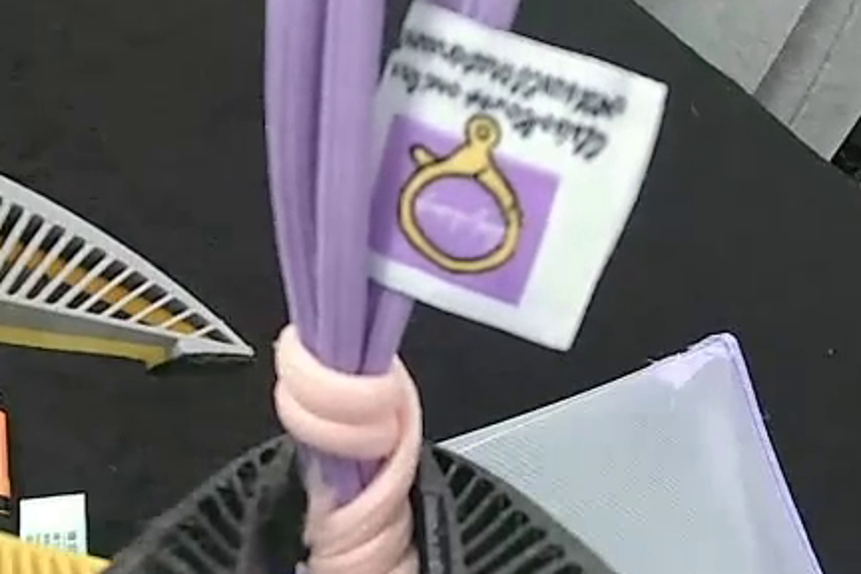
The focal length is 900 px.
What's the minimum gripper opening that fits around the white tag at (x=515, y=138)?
1 in
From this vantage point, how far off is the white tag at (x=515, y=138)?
4 in
